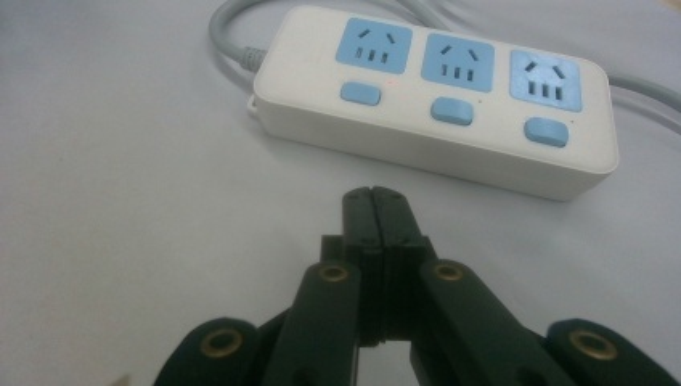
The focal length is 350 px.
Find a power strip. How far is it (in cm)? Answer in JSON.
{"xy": [485, 111], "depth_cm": 15.9}
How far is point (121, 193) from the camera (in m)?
0.166
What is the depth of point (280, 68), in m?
0.166
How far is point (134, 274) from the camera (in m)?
0.150
